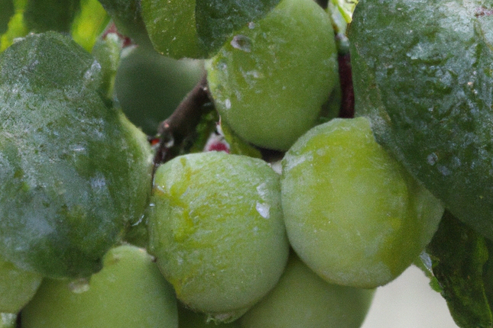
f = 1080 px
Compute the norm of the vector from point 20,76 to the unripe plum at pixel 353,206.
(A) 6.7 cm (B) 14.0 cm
(A) 6.7 cm

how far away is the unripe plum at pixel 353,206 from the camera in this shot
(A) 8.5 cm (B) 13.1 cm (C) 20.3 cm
(C) 20.3 cm

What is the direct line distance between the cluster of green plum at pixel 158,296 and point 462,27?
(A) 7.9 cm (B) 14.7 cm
(A) 7.9 cm

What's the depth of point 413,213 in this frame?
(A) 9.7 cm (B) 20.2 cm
(B) 20.2 cm

